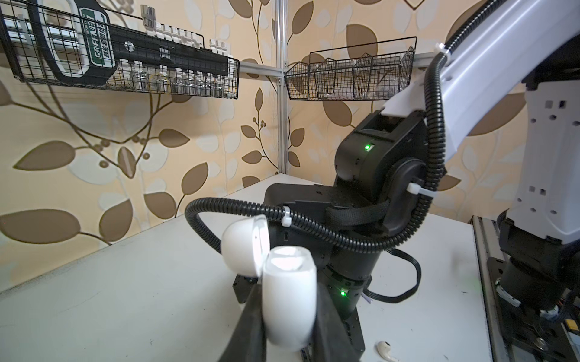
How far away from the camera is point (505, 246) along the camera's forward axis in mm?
323

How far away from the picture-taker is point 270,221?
0.517ft

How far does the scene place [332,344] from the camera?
0.06 m

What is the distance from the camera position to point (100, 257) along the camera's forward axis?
452mm

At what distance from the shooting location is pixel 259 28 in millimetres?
751

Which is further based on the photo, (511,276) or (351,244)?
(511,276)

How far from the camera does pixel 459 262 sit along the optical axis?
16.97 inches

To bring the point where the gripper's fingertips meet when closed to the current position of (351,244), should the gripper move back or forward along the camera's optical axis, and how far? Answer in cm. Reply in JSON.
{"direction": "forward", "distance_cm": 6.4}

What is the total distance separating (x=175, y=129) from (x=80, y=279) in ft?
1.25

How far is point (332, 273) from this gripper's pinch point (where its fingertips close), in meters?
0.12

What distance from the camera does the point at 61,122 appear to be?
0.41 metres

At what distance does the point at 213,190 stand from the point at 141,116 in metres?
0.30

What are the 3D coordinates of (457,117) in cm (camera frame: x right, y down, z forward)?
(13.2, -4.7, 15.8)

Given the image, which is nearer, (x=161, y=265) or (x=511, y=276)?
(x=511, y=276)

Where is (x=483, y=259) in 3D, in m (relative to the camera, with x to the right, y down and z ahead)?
(0.421, 0.159, 0.437)

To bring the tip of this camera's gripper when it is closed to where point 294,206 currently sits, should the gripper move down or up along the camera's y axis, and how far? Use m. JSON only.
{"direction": "up", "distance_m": 0.032}

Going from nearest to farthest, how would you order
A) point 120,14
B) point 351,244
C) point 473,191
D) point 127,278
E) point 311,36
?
point 351,244, point 127,278, point 120,14, point 473,191, point 311,36

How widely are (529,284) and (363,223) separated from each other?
35.8cm

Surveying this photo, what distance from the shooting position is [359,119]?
29.29 inches

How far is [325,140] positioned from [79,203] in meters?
0.77

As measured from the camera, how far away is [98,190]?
47.7 cm

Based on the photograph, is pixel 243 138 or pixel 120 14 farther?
pixel 243 138

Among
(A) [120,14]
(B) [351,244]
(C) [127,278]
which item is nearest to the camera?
(B) [351,244]

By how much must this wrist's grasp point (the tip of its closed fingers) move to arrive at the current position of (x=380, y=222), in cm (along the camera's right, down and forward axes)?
(7.3, -2.0, 6.8)

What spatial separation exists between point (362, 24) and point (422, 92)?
63.6cm

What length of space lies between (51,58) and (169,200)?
390 millimetres

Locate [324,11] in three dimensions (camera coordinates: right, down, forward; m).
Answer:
(0.123, -0.563, 0.717)
